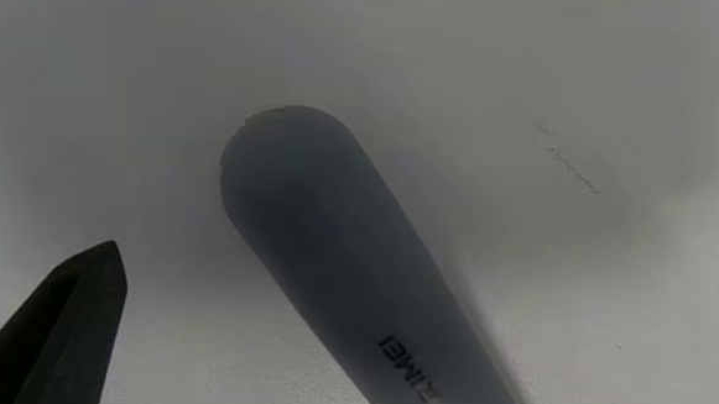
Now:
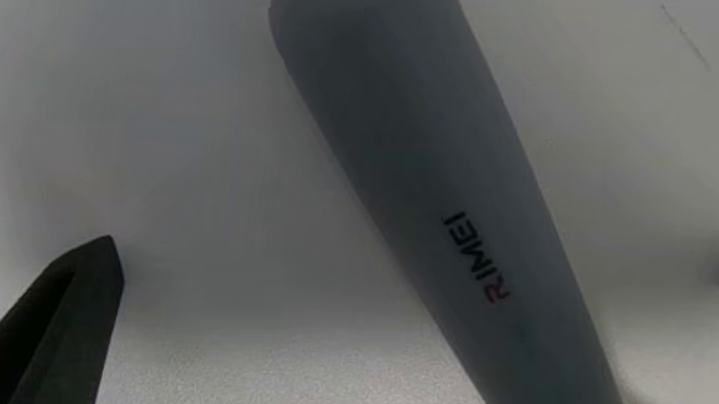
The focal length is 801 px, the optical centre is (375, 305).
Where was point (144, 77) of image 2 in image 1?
[121, 238]
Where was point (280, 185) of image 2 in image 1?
[243, 315]
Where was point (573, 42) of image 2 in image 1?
[475, 176]
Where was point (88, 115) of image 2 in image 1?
hidden
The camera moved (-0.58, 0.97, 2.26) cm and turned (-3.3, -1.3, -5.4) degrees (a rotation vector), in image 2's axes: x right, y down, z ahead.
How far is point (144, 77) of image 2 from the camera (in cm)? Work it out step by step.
In image 1: (121, 238)
Lens distortion: small
Without the rotation = (121, 238) rotated by (3.3, 1.3, 5.4) degrees = (149, 169)
Shift in y = 169 - 77 = 92 px
Pixels from centre = 169 - 305 = -136 px
Depth = (focal length · move down - pixels from centre · move ahead) / shift = (801 · 0.97 - (-136) · 2.26) / 92 = (776.97 - (-307.36)) / 92 = 1084.33 / 92 = 11.8 cm
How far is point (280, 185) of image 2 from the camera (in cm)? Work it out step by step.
In image 1: (243, 315)
Lens distortion: small
Without the rotation = (243, 315) rotated by (3.3, 1.3, 5.4) degrees = (263, 257)
Shift in y = 257 - 185 = 72 px
Pixels from centre = 257 - 305 = -48 px
Depth = (focal length · move down - pixels from centre · move ahead) / shift = (801 · 0.97 - (-48) · 2.26) / 72 = (776.97 - (-108.48)) / 72 = 885.45 / 72 = 12.3 cm
